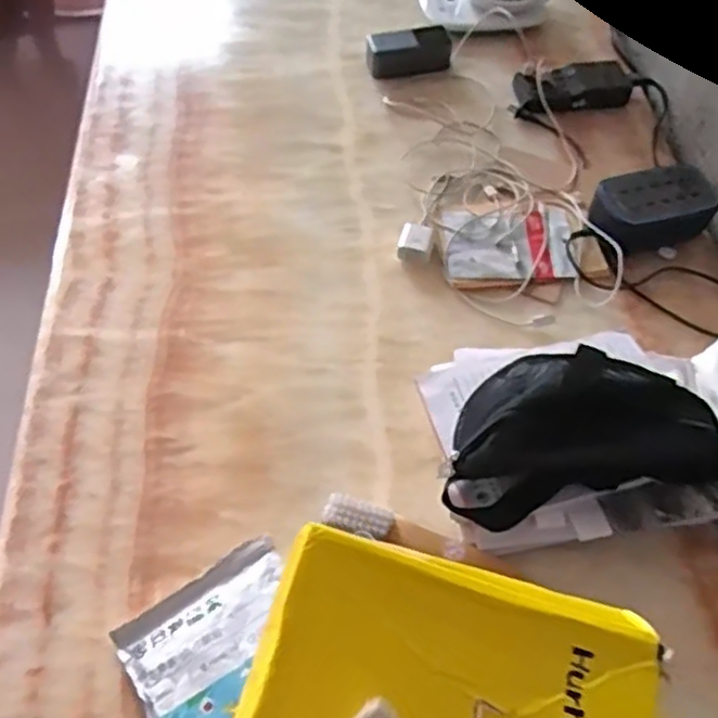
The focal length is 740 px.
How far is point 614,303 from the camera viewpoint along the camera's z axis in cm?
94.5

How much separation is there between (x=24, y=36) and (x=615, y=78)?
189.5cm

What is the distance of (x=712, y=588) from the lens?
746 mm

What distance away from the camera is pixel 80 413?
2.776 feet

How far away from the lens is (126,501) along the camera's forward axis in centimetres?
78.8

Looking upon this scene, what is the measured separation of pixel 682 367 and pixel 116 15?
109.7 cm

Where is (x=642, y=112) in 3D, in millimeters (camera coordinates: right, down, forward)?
(440, -383, 1152)

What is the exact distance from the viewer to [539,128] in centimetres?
110.9

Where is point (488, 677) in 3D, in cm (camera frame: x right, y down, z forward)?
(6.1, 14.9, 34.6)

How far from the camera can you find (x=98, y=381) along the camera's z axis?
0.876 meters

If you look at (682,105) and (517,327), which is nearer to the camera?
(517,327)

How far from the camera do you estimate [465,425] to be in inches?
30.22

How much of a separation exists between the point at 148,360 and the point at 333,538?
1.943 feet

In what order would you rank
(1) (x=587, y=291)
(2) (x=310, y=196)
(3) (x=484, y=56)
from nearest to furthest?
(1) (x=587, y=291) < (2) (x=310, y=196) < (3) (x=484, y=56)

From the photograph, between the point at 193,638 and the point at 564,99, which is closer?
the point at 193,638

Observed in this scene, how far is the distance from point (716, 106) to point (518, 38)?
328 millimetres

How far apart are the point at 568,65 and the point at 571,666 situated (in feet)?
3.441

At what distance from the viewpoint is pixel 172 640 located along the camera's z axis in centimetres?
68.6

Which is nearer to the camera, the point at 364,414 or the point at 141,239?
the point at 364,414

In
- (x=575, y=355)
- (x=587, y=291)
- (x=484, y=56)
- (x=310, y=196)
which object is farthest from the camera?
(x=484, y=56)

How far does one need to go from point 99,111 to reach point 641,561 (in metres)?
0.984

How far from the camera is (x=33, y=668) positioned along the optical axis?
68.8 cm

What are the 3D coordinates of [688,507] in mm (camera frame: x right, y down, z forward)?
(321, 145, 720)
